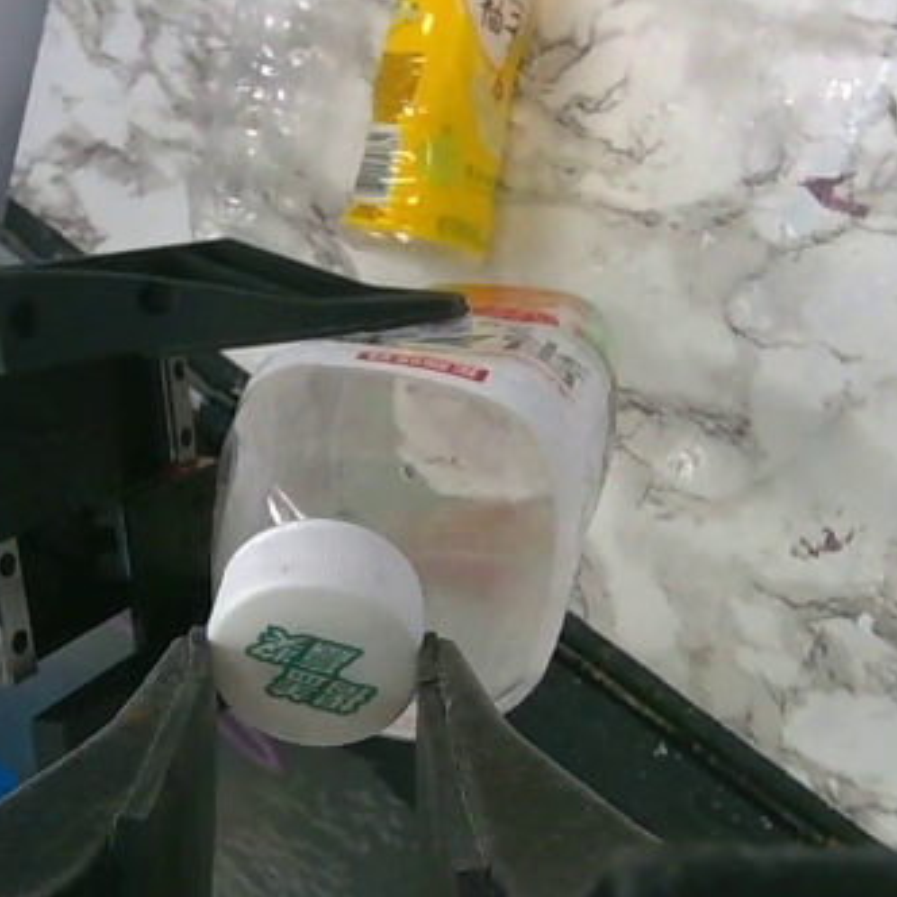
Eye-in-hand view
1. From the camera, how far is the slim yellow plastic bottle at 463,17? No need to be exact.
Somewhere near 42 centimeters.
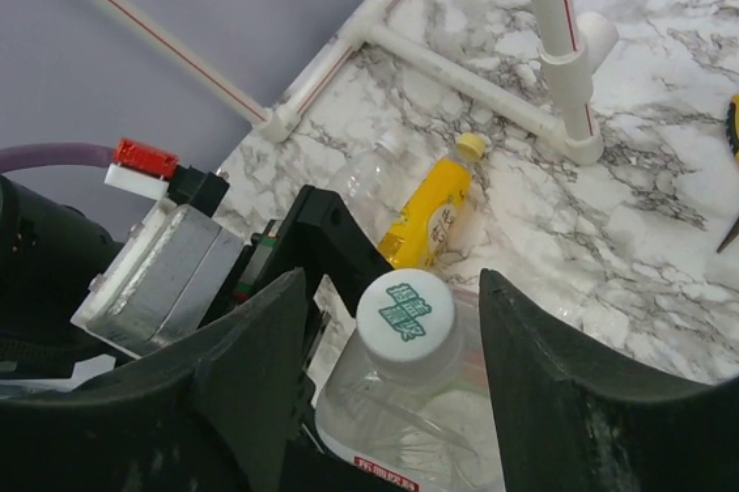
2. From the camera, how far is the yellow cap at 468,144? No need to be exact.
Somewhere near 54 centimeters.
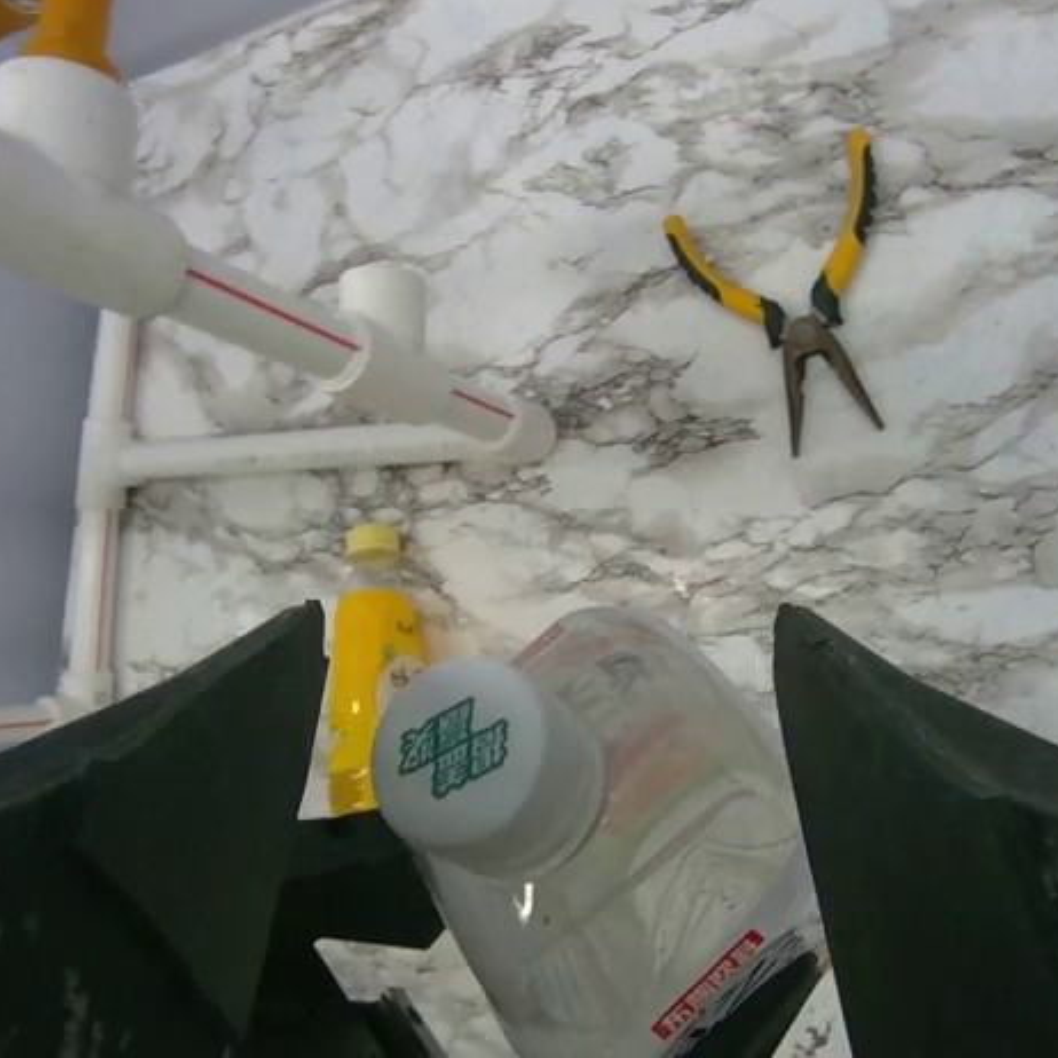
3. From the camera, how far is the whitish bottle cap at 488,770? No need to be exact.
Somewhere near 13 centimeters.
